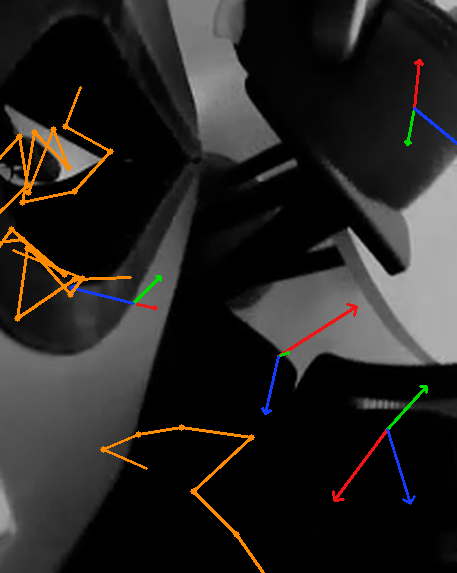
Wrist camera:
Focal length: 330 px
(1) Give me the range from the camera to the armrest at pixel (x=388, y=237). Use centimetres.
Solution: 28.7
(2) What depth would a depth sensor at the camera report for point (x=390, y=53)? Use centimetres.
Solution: 9.5
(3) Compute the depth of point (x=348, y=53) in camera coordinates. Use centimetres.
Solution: 10.4
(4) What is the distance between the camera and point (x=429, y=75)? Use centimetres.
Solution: 9.0
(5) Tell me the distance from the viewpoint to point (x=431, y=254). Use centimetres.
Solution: 56.1
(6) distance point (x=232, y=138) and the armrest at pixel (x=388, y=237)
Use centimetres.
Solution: 141.1
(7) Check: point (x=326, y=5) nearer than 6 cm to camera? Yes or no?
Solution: no
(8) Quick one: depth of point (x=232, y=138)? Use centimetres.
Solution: 152.8
